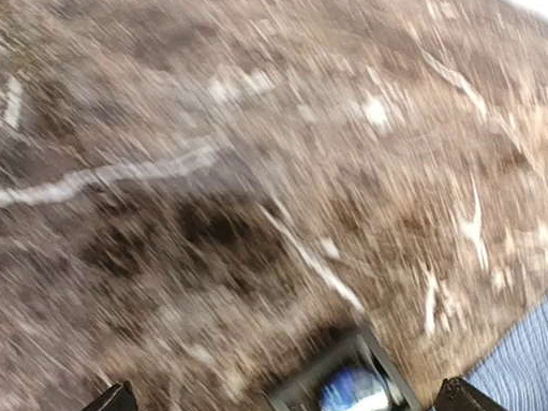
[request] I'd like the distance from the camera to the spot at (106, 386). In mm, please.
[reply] About 173 millimetres from the camera.
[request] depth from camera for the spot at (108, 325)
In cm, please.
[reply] Depth: 18.4 centimetres.
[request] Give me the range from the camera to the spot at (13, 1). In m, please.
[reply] It's about 0.233 metres away.
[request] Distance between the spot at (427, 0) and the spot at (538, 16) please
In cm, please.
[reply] Around 24.9 centimetres, point to point.
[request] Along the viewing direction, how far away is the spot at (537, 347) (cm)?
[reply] 23.3 centimetres.
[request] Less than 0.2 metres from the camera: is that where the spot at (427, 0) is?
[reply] no
